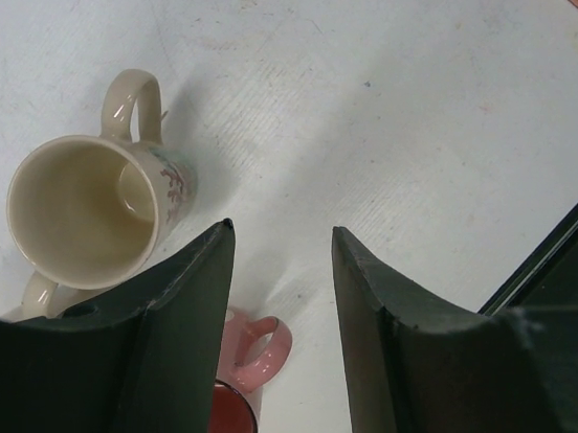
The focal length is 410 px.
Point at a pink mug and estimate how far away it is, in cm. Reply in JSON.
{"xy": [246, 365], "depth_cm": 28.5}
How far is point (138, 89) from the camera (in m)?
0.257
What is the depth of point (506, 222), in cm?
38.0
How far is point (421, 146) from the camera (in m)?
0.372
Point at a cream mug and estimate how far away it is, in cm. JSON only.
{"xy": [94, 202], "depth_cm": 32.1}
